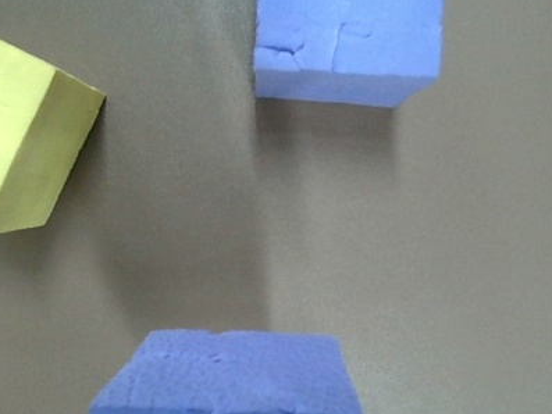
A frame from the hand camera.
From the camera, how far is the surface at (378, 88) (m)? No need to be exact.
0.20 m
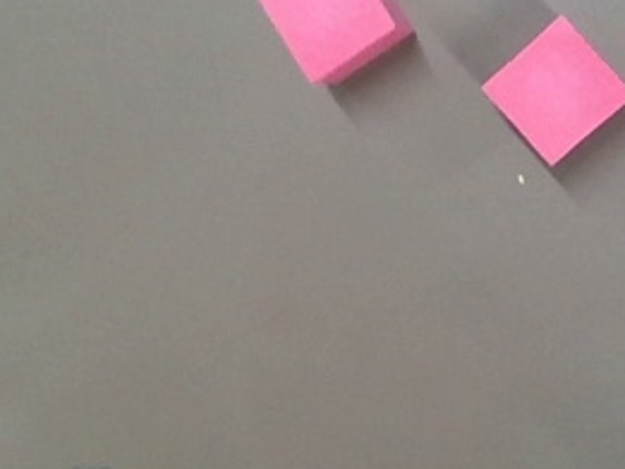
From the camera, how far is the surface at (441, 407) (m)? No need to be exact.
0.60 m
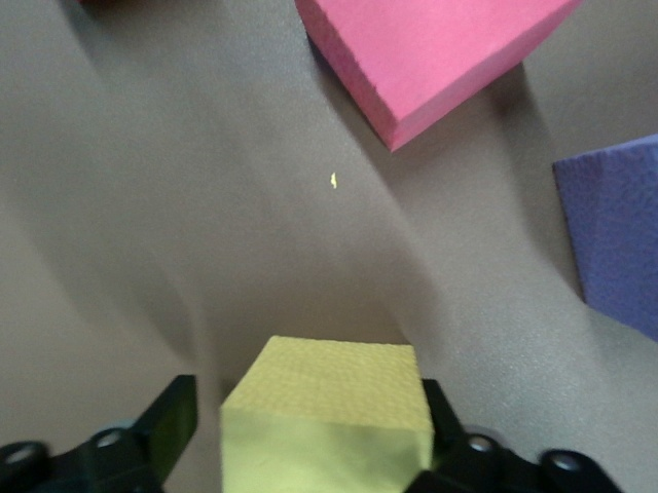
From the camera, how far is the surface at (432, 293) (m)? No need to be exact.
0.16 m
